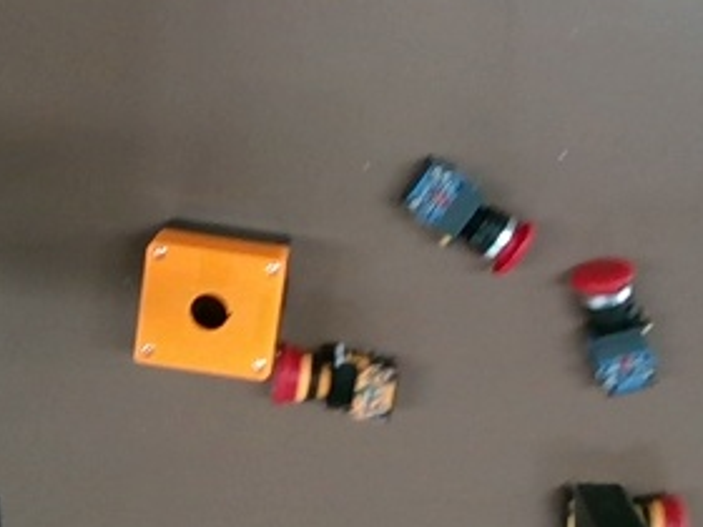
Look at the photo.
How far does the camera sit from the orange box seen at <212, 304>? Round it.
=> 0.56 m
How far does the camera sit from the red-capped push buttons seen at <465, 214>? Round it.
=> 0.58 m
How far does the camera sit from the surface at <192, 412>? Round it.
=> 0.64 m
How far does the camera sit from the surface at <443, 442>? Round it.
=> 0.64 m
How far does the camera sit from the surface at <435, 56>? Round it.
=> 0.58 m
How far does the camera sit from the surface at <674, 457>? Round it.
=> 0.65 m
